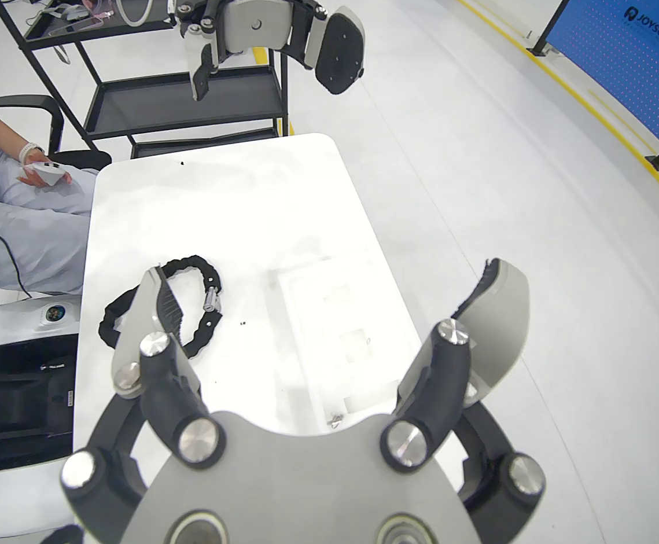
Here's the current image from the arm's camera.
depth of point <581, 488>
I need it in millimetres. 989 millimetres.
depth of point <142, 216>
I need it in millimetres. 563 millimetres.
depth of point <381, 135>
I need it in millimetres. 1623 millimetres.
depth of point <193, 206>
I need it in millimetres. 588 millimetres.
